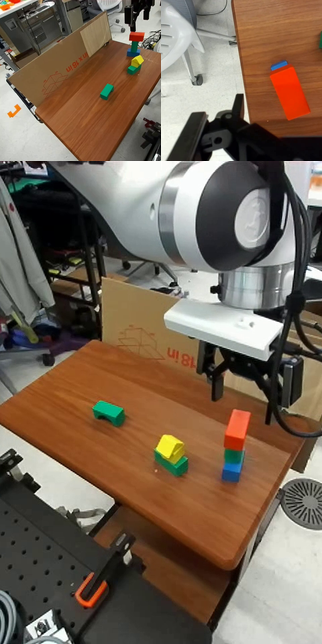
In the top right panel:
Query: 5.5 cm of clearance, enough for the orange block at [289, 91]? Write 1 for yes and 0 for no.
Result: 1
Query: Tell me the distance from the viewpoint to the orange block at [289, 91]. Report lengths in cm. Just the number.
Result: 18.4
